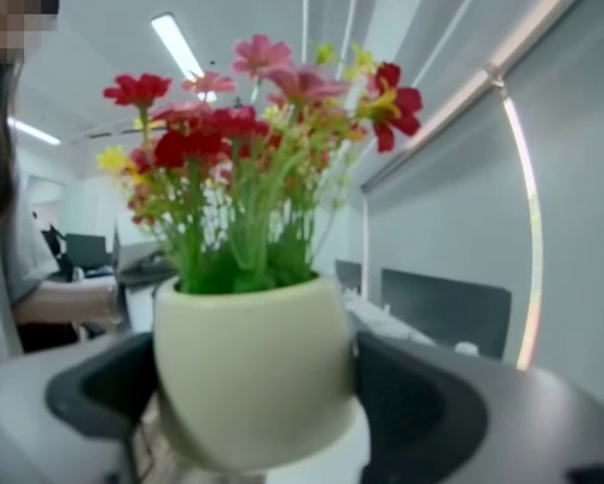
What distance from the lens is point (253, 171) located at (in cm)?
6.9

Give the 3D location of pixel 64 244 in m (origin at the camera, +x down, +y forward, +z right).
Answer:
(0.049, 1.225, -2.172)

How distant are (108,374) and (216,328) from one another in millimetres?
34

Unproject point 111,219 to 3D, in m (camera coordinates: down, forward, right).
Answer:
(-0.404, 2.877, -3.404)

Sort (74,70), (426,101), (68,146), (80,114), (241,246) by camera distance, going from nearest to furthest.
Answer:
(241,246), (426,101), (74,70), (80,114), (68,146)

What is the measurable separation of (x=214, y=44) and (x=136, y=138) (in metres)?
2.643

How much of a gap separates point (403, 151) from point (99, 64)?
3.363m

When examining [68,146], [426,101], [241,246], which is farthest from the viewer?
[68,146]

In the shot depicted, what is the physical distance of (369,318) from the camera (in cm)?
109.5

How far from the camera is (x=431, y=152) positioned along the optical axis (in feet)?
3.808

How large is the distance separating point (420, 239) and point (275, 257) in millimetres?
1476

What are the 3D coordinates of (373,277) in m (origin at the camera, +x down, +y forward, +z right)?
(0.333, 2.063, 0.684)

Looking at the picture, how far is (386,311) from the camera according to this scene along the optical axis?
1.112 metres

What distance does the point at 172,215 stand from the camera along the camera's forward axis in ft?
0.222

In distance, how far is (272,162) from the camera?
70mm

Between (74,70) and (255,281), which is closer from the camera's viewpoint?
(255,281)

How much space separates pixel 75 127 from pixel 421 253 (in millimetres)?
5359

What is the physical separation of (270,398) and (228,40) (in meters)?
2.747

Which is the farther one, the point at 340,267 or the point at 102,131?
the point at 102,131

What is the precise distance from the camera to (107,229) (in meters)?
2.844

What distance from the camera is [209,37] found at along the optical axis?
5.040 ft

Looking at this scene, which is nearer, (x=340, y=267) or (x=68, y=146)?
(x=340, y=267)

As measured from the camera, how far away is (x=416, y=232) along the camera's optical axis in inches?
54.86
